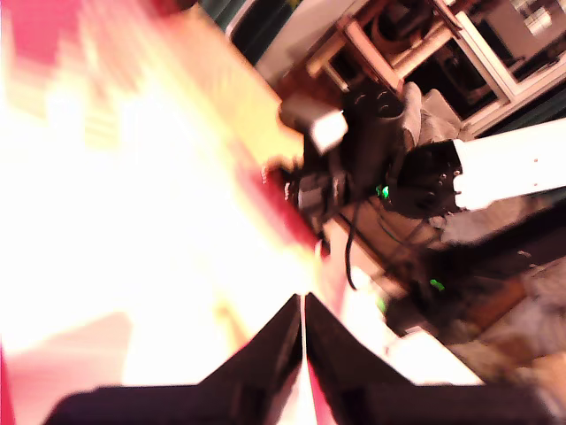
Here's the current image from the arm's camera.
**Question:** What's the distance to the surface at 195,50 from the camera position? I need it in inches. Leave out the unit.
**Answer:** 24.4

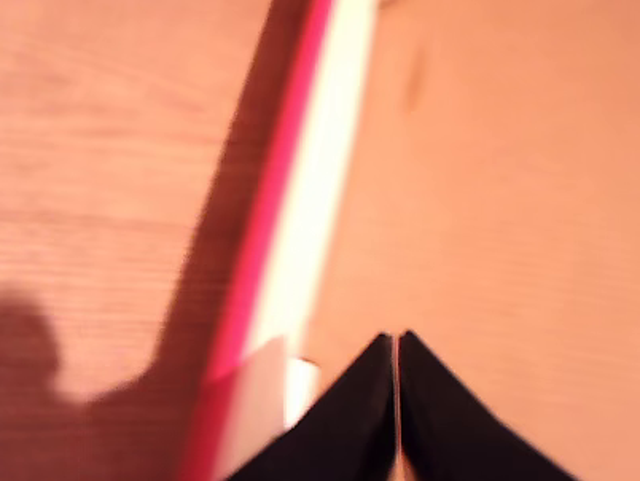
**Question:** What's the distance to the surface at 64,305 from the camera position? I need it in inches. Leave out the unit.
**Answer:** 8.8

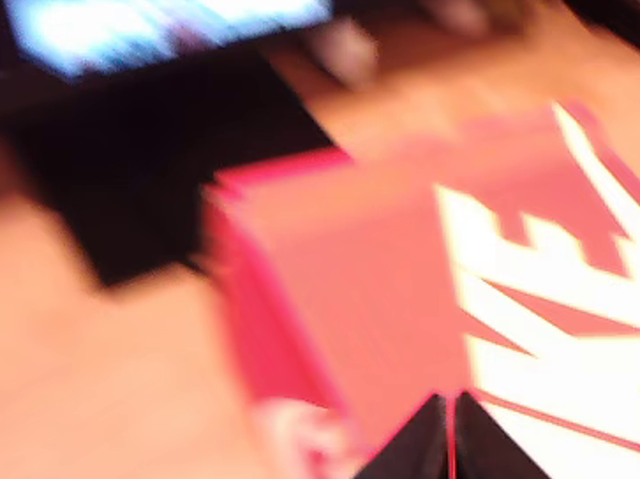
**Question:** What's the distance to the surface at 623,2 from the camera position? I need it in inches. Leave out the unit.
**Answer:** 26.1

